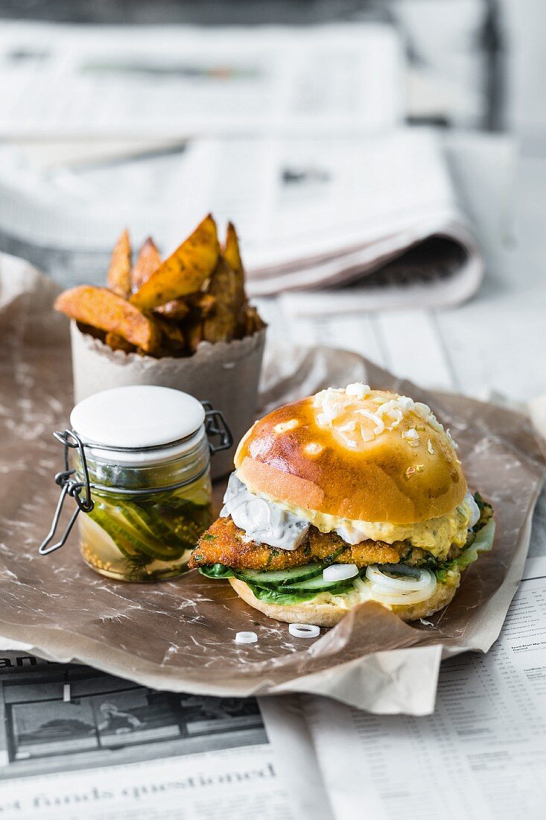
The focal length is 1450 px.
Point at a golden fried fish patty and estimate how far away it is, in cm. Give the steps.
Pixel: (275, 558)
Endpoints: (196, 547), (406, 552)
Apparent size = √((406 - 196)² + (552 - 547)²) = 210 px
Actual size ≈ 9.5 cm
Depth = focal length × actual size / apparent size = 1450 × 9.5 / 210 = 65.6 cm
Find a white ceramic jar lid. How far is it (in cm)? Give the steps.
Pixel: (138, 420)
Endpoints: (71, 423), (203, 419)
Apparent size = √((203 - 71)² + (423 - 419)²) = 132 px
Actual size ≈ 6.3 cm
Depth = focal length × actual size / apparent size = 1450 × 6.3 / 132 = 69.2 cm
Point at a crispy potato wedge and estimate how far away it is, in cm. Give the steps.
Pixel: (111, 316)
Endpoints: (60, 294), (161, 338)
Apparent size = √((161 - 60)² + (338 - 294)²) = 110 px
Actual size ≈ 5.5 cm
Depth = focal length × actual size / apparent size = 1450 × 5.5 / 110 = 72.5 cm
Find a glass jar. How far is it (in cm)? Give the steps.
Pixel: (140, 478)
Endpoints: (124, 579), (155, 387)
Apparent size = √((155 - 124)² + (579 - 387)²) = 194 px
Actual size ≈ 9.2 cm
Depth = focal length × actual size / apparent size = 1450 × 9.2 / 194 = 68.8 cm
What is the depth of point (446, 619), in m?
0.672
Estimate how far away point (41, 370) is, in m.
0.905
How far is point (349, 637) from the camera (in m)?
0.618
